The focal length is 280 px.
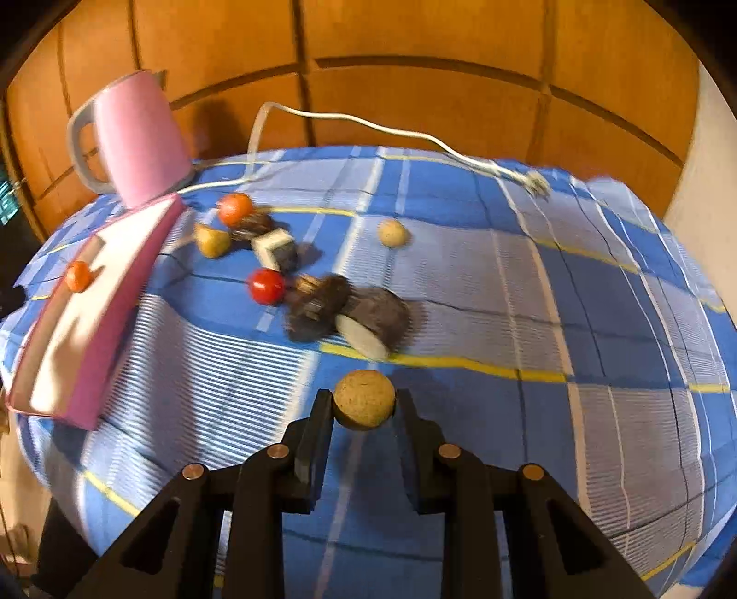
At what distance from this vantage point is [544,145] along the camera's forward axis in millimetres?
332

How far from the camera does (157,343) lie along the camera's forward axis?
0.153 meters

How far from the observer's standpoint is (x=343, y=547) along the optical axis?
0.323 ft

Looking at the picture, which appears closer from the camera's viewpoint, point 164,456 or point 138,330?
point 164,456

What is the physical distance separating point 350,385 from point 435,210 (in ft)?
0.738

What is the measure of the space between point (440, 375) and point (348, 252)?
12.8 cm

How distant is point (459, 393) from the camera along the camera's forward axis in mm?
151

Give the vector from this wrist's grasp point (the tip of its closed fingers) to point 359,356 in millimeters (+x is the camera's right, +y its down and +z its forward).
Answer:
(-4, -16, 40)

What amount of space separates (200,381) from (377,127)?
0.385 meters

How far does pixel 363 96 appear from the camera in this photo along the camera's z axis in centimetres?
34.4

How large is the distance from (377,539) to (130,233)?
1.470ft

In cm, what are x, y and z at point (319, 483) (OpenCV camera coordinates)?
(-1.3, 4.9, 7.6)

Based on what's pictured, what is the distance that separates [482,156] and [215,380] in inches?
19.06

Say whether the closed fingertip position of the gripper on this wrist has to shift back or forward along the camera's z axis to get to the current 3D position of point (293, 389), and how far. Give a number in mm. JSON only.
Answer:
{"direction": "forward", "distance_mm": 26}

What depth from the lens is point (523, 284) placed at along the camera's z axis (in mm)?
203

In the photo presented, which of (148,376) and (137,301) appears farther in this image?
(137,301)

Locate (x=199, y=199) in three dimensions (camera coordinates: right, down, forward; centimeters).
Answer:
(-22.1, -16.5, 31.0)

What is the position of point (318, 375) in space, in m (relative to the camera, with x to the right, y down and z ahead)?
(-0.026, 0.031, 0.161)

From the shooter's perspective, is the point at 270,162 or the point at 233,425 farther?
the point at 270,162

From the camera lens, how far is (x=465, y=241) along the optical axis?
23.8cm

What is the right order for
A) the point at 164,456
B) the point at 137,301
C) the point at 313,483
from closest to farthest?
1. the point at 313,483
2. the point at 164,456
3. the point at 137,301

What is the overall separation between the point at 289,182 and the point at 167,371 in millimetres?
277

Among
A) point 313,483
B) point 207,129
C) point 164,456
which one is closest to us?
point 313,483

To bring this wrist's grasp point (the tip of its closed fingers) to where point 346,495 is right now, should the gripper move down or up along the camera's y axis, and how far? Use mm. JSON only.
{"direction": "down", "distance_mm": 46}

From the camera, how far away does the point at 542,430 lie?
0.130 metres

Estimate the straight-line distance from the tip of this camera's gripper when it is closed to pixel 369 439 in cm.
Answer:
2.4

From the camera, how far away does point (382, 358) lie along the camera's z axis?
157mm
